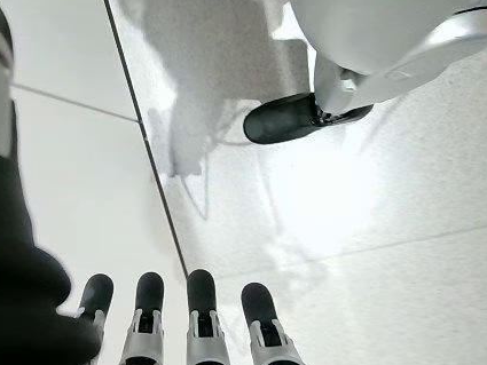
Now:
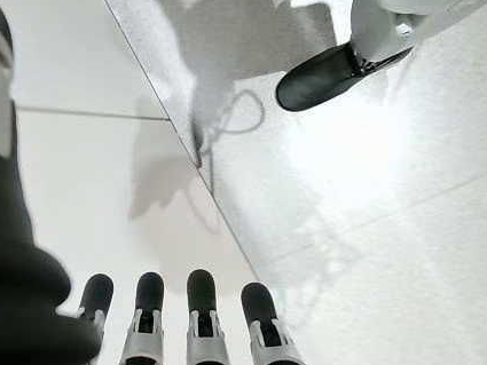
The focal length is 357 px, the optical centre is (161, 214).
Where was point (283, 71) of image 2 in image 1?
[254, 104]
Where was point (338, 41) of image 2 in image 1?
[308, 89]
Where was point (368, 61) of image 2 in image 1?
[324, 112]
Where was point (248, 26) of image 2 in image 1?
[231, 54]
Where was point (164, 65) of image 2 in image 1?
[147, 69]
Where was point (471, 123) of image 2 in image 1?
[408, 191]
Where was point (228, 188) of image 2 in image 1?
[183, 201]
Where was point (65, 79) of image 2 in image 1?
[25, 54]
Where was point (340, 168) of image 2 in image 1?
[287, 206]
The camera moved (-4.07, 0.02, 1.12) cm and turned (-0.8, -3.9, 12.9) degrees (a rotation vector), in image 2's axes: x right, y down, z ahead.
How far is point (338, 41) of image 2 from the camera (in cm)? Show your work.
Match in image 1: (308, 89)
Lens distortion: too large to triangulate
Estimated depth ≈ 52.1 cm
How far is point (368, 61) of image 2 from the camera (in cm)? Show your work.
Match in image 1: (324, 112)
Lens distortion: too large to triangulate
Estimated depth ≈ 44.5 cm
